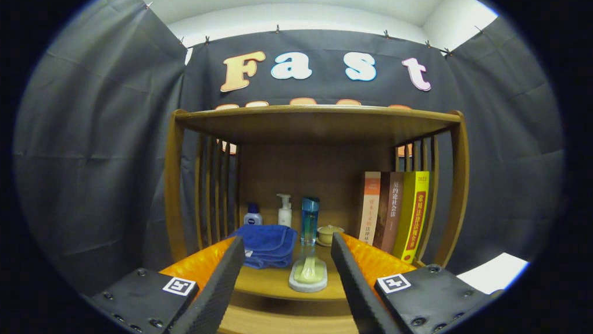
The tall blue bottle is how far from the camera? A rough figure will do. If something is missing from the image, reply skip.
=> 597 millimeters.
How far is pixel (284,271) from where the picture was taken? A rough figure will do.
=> 409 millimeters.
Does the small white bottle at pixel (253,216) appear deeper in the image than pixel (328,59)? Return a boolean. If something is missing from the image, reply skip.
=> False
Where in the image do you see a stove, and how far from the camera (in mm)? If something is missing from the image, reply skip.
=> skip
